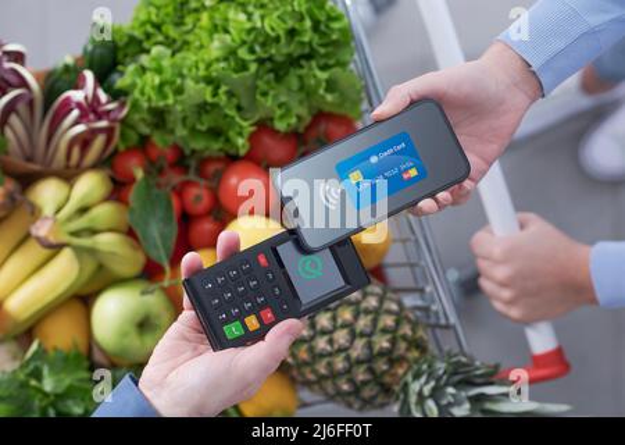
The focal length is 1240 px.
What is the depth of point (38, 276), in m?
1.210
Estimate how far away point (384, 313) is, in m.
1.243
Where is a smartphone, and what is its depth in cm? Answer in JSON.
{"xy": [371, 175], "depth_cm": 96.8}
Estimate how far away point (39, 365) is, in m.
1.183
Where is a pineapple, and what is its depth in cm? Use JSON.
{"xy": [393, 365], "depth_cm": 124.5}
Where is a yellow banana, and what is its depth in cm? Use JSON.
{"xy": [114, 252], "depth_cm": 121.9}
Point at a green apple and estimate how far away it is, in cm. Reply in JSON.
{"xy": [131, 320], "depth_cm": 121.3}
